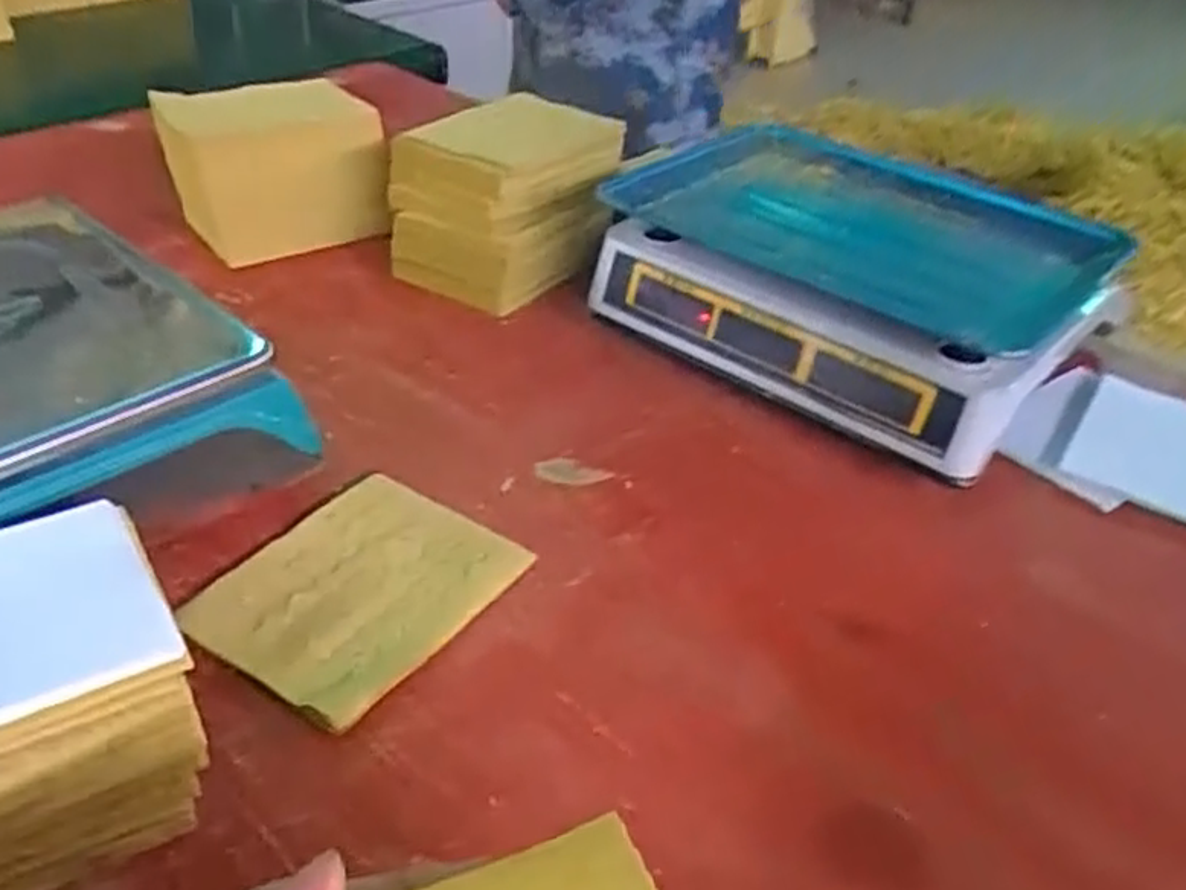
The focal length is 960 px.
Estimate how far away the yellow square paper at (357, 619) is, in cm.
53.1
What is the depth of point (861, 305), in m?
0.725
